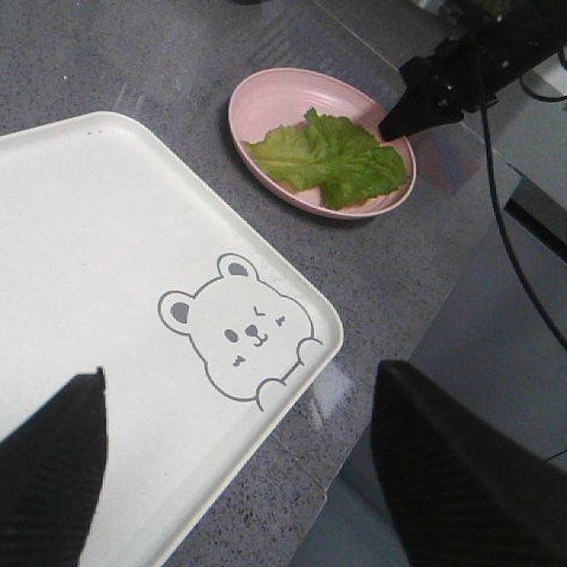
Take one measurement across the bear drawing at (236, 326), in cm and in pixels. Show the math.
Actual size ≈ 8.7 cm
Opposite edges: (197, 290), (289, 375)
Size in pixels = √((289 - 197)² + (375 - 290)²) = 125 px
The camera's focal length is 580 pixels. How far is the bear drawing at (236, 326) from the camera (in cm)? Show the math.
Depth = focal length × actual size / size in pixels = 580 × 8.7 / 125 = 40.4 cm
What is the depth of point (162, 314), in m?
0.38
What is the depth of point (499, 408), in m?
1.06
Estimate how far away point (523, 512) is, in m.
0.07
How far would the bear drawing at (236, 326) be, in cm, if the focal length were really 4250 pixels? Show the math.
Depth = focal length × actual size / size in pixels = 4250 × 8.7 / 125 = 295.8 cm
